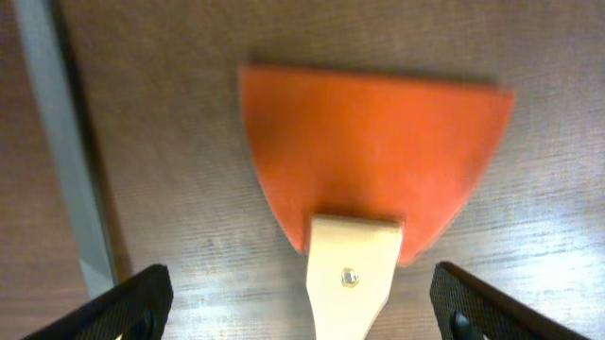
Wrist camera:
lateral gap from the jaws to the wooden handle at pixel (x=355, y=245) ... 2.1 centimeters to the right.
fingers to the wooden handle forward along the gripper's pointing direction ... 2.4 centimeters.
